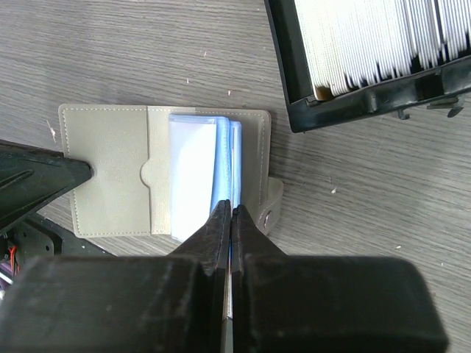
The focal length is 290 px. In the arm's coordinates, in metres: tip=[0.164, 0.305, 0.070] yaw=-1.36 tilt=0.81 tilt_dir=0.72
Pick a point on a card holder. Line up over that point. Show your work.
Card holder: at (121, 140)
Going straight down, the gripper lands at: (258, 195)
Offset right in the picture ~ -0.106 m
Offset up in the picture ~ 0.032 m
Picture right, in the arm's axes = (cos(yaw), sin(yaw)) = (cos(-1.36), sin(-1.36)) = (0.209, -0.978)
Picture up, in the arm's axes = (-sin(yaw), cos(yaw)) = (0.978, 0.209)
Move = offset right * picture right + offset up * picture up = -0.106 * (0.209, -0.978) + 0.032 * (0.978, 0.209) = (0.009, 0.110) m
New position = tip + move = (0.164, 0.305) + (0.009, 0.110) = (0.173, 0.415) m
Distance to move = sqrt(0.009**2 + 0.110**2) = 0.110 m
Lined up to begin with (within 0.02 m)? 0.110 >= 0.02, so no
